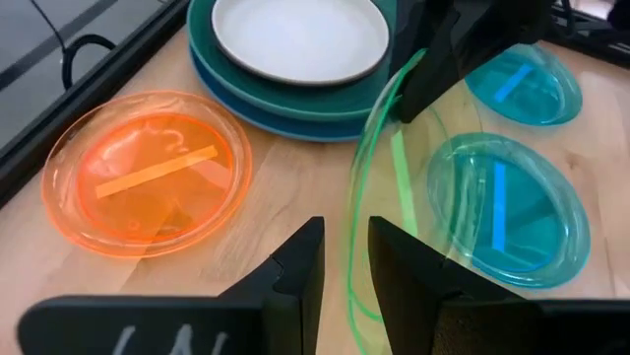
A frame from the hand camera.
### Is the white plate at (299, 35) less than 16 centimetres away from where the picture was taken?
nope

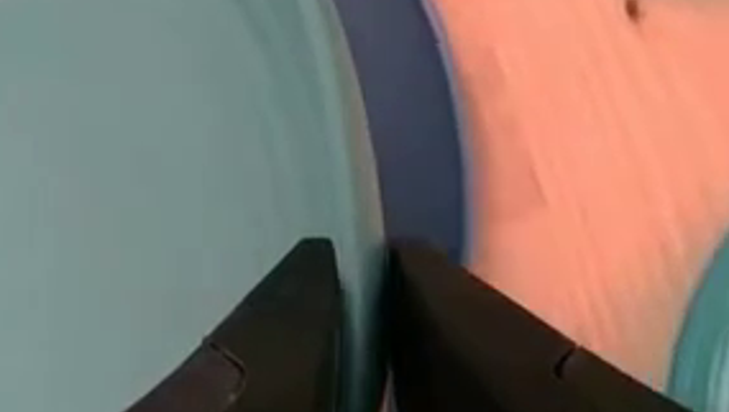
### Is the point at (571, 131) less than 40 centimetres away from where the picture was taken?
yep

